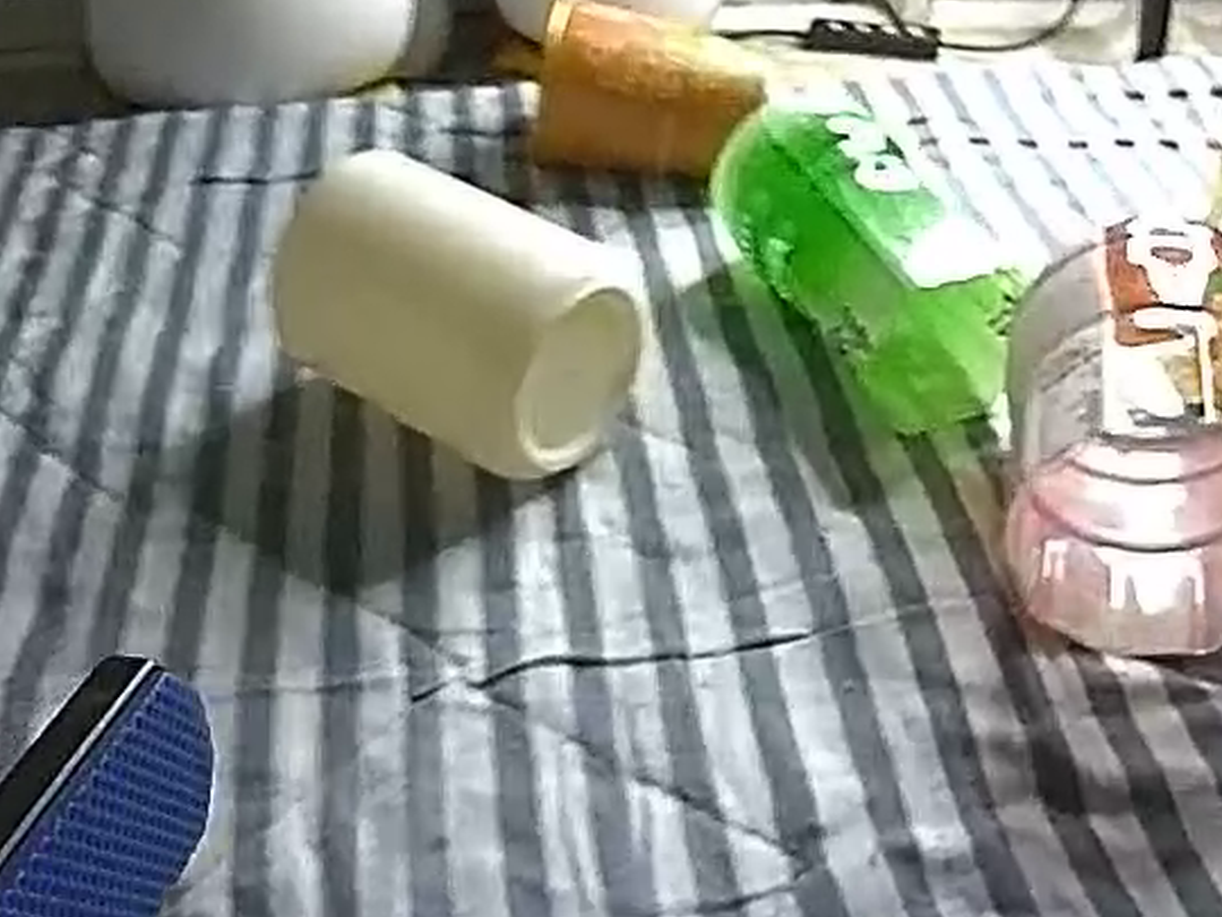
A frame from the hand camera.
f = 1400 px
Which way should a wrist camera swing, left or right, to re-center its view from the cream cup to the green bottle at column 872, row 252?
right
Cutting the print down the middle and keeping only the right piece, would you still have most of the green bottle at column 872, row 252?
yes
To move the pink-bottomed bottle at column 1146, row 456 off the picture by the shortest route, should it be slid left or right?
right
After turning this image 90 degrees to the left, is the pink-bottomed bottle at column 1146, row 456 in the top or bottom half?
top
